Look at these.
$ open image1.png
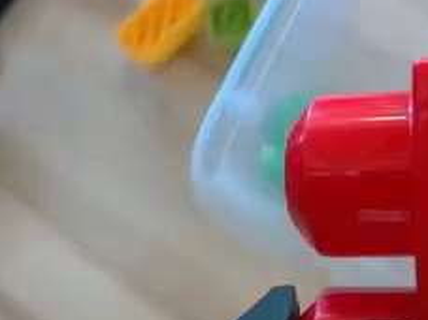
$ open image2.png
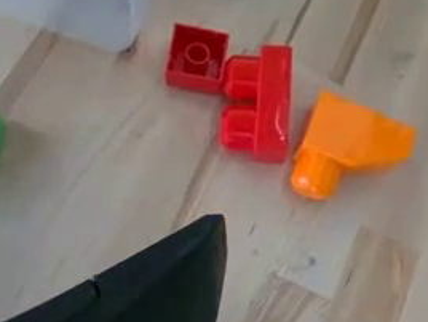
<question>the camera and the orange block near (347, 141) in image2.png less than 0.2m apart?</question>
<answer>no</answer>
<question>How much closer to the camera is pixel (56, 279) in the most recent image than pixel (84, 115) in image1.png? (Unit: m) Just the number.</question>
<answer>0.182</answer>
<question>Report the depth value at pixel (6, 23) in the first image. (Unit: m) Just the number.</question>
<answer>0.528</answer>
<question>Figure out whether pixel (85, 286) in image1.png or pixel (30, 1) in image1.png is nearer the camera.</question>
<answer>pixel (85, 286) in image1.png</answer>
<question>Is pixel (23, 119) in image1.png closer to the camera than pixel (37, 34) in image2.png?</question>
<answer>no</answer>
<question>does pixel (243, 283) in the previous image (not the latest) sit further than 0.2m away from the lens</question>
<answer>yes</answer>
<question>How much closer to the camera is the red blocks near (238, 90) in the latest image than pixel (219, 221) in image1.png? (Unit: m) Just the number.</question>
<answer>0.103</answer>
